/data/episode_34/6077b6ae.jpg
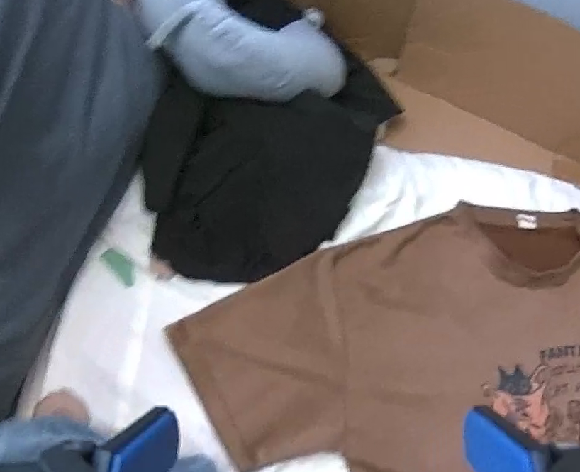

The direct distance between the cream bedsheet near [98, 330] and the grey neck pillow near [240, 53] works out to 33.7 cm.
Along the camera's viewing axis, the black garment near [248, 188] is 57.9 cm out.
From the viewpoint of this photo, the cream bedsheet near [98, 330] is 55.3 cm away.
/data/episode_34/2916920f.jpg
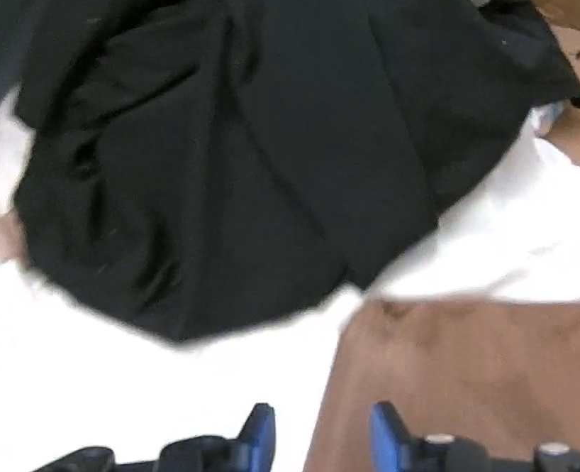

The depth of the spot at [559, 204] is 26.6 cm.
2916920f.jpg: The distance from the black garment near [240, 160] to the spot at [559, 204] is 17.5 cm.
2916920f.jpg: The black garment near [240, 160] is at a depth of 23.1 cm.
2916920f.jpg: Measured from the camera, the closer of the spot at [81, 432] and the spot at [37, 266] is the spot at [81, 432].
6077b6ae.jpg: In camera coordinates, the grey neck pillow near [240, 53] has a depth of 53.0 cm.
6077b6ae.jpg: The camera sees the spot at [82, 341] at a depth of 54.6 cm.
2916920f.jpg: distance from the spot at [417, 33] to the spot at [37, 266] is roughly 22.0 cm
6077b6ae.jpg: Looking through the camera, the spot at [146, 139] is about 55.9 cm away.
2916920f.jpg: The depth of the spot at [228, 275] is 22.4 cm.
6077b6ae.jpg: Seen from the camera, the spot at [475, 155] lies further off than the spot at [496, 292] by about 15.7 cm.
